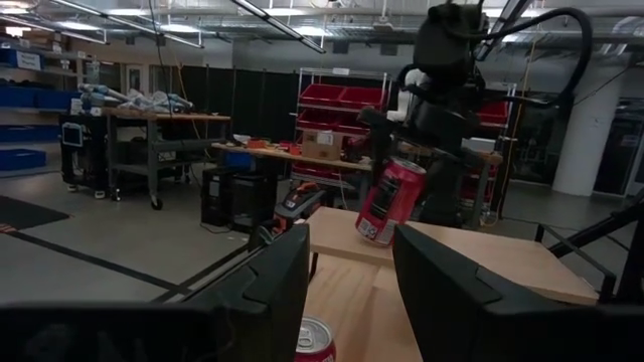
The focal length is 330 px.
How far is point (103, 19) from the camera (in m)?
4.950
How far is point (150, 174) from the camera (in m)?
3.407
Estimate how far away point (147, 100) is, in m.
3.435
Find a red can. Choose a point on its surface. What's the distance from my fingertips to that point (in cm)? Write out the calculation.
Where the fingertips would meet: pixel (354, 241), depth ≈ 11.0 cm
Red can: pixel (387, 207), depth ≈ 45.7 cm
Forward = object depth - fingertip depth = 45.7 - 11.0 = 34.7 cm
Right of the fingertips ≈ 7.9 cm
Down from the fingertips ≈ 1.4 cm
Distance = √(forward² + right² + down²) = √(34.7² + 7.9² + 1.4²) = 35.6 cm
